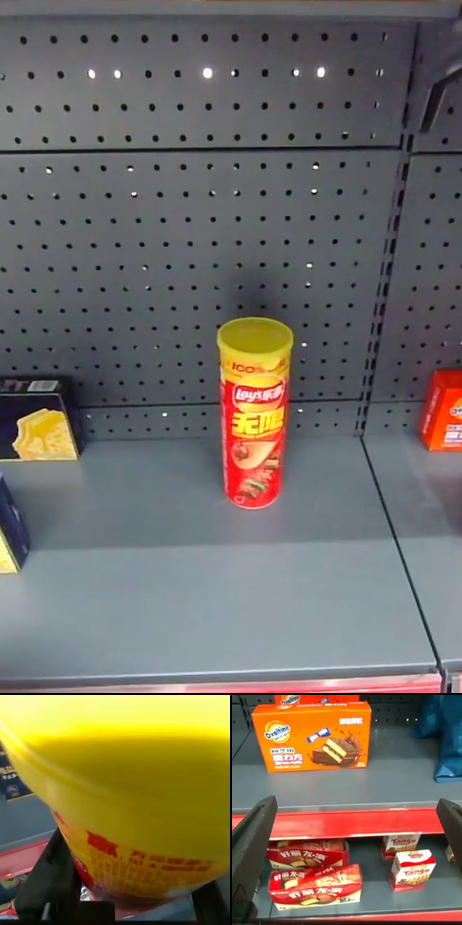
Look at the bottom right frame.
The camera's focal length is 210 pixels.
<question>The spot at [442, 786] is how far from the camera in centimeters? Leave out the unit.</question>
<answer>34.7</answer>
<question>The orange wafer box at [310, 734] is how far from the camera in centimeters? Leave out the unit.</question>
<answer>33.1</answer>
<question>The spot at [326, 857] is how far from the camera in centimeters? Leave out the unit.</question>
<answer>61.9</answer>
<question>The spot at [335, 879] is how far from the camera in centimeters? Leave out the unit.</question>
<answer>55.1</answer>
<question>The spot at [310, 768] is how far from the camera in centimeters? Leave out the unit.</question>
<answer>37.3</answer>
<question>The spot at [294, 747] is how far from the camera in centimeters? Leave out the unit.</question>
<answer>34.3</answer>
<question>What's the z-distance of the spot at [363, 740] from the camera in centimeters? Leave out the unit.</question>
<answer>35.3</answer>
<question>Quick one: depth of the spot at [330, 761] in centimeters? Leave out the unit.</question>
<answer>37.0</answer>
